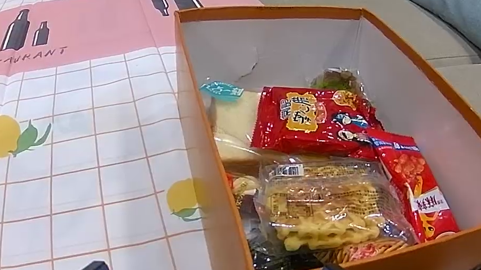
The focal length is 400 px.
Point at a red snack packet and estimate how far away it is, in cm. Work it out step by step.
Position in the image: (297, 119)
Opposite edges: (257, 117), (381, 126)
Size in the image = sqrt((381 - 257)**2 + (126 - 117)**2) = 124 px
Physical size ~ 11.8 cm
Depth = focal length * physical size / size in the image = 400 * 11.8 / 124 = 38.1 cm
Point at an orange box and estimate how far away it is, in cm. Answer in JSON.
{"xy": [253, 48], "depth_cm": 41.1}
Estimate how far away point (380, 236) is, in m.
0.267
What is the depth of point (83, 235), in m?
0.322
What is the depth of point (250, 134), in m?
0.365
